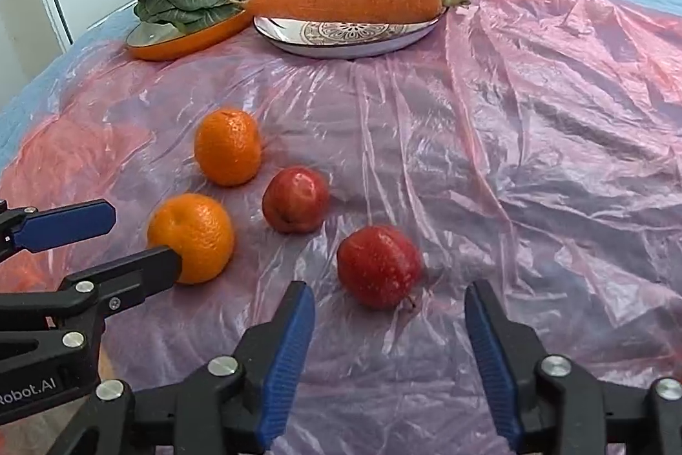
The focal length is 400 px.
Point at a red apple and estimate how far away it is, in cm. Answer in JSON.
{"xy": [376, 262], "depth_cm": 15.4}
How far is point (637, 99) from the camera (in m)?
0.24
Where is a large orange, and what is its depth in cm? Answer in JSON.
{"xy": [190, 223], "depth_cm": 16.7}
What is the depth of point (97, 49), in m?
0.35
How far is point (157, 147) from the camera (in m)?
0.24
